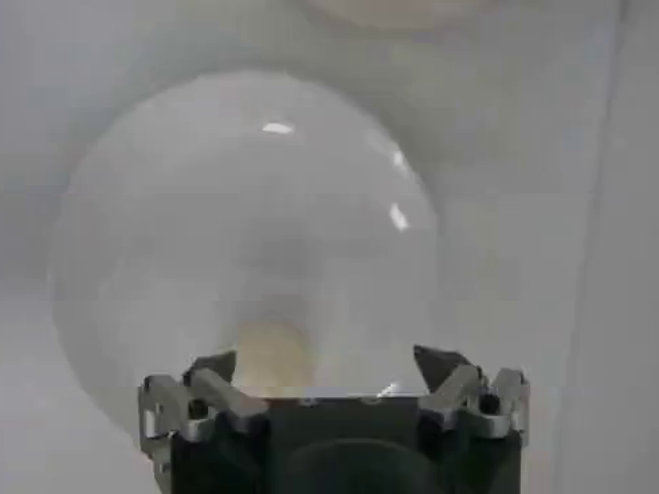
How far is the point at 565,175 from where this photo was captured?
1.579ft

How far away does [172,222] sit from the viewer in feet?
1.110

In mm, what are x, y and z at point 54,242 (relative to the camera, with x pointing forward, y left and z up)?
(304, 199, 3)

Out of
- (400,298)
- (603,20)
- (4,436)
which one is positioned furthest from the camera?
(603,20)

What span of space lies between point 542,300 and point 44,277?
1.543 feet

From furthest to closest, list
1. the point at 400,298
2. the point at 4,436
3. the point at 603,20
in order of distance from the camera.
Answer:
the point at 603,20 → the point at 400,298 → the point at 4,436

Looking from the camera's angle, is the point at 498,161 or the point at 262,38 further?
the point at 498,161

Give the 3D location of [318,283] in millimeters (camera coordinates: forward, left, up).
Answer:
(382, 10, -32)

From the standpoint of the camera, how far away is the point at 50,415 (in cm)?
31.4

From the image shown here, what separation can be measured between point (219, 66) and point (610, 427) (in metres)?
0.497

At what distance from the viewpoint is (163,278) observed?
337 mm

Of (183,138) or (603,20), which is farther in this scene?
(603,20)

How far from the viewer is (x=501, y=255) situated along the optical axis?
456 millimetres

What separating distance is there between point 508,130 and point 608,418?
0.303m

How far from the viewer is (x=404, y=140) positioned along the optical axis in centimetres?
41.3

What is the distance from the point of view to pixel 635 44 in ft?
1.582

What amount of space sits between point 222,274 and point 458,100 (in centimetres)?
28.1

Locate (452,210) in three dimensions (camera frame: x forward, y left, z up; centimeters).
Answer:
(43.3, -12.0, 3.6)

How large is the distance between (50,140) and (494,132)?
15.67 inches

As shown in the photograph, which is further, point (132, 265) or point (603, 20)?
point (603, 20)

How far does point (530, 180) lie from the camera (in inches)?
18.33

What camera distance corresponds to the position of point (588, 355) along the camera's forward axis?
1.562 ft

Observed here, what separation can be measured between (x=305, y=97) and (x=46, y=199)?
21.6 centimetres
